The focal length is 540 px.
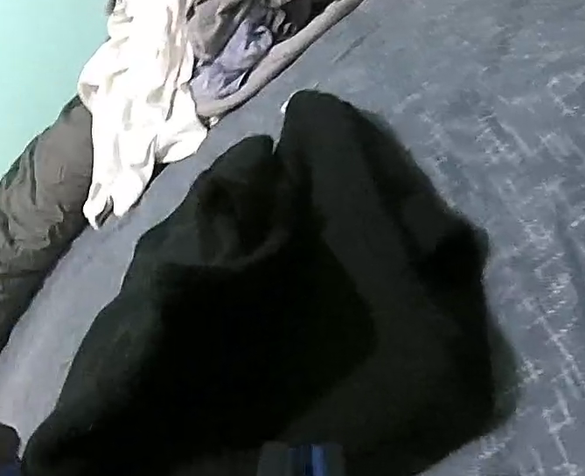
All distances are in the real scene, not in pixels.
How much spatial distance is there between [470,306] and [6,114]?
1.32 m

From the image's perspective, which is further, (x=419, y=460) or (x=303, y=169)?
(x=303, y=169)

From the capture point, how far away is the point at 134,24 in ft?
2.47

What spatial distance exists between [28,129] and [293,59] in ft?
3.02

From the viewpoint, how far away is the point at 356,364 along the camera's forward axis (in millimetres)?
179

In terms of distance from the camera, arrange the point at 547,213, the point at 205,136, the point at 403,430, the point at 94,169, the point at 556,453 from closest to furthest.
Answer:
the point at 556,453, the point at 403,430, the point at 547,213, the point at 205,136, the point at 94,169

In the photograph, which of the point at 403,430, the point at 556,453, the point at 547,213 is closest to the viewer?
the point at 556,453

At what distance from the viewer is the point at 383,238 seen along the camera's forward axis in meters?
0.20

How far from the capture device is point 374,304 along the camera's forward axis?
0.614ft

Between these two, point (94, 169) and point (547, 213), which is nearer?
point (547, 213)

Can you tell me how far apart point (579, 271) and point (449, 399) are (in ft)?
0.20

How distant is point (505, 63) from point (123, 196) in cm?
61.5

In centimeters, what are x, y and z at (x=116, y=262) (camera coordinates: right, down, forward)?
(-21.7, 2.7, 64.2)

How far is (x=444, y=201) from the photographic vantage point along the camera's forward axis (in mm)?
233

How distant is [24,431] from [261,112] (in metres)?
0.46

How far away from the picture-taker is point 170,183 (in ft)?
2.19

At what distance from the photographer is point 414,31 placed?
38.1 cm

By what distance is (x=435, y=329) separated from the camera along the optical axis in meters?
0.17

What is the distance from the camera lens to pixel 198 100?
26.86 inches

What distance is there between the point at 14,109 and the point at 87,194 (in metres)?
0.49

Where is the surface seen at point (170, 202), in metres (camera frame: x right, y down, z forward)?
(-0.140, -0.043, 0.614)

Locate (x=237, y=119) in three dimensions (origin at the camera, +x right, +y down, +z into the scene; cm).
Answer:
(-6.3, -13.7, 60.9)

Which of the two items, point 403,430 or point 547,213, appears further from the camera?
point 547,213
